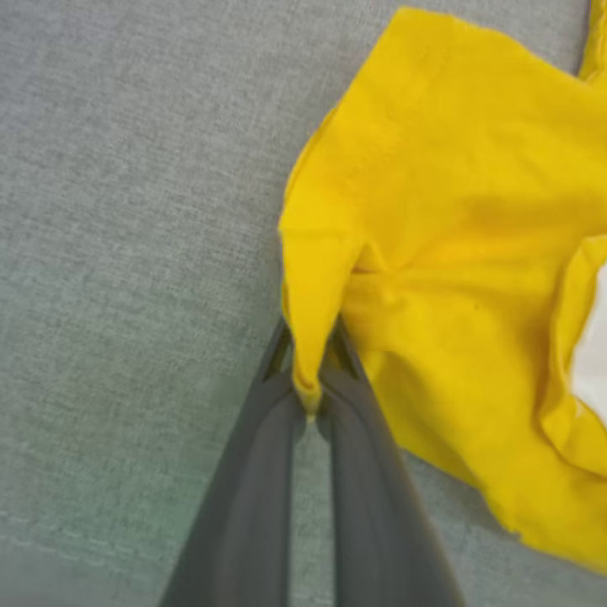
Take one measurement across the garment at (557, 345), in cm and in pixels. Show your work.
Real span ≈ 13.6 cm
Endpoints: (557, 71), (557, 554)
Span in the image = 554 - 71 = 483 px
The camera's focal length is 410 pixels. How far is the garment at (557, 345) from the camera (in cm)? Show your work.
Depth = focal length × real span / span in the image = 410 × 13.6 / 483 = 11.5 cm
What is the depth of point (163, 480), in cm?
10.0
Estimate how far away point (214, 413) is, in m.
0.102
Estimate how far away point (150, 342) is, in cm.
10.3
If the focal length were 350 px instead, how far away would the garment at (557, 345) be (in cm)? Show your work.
Depth = focal length × real span / span in the image = 350 × 13.6 / 483 = 9.9 cm
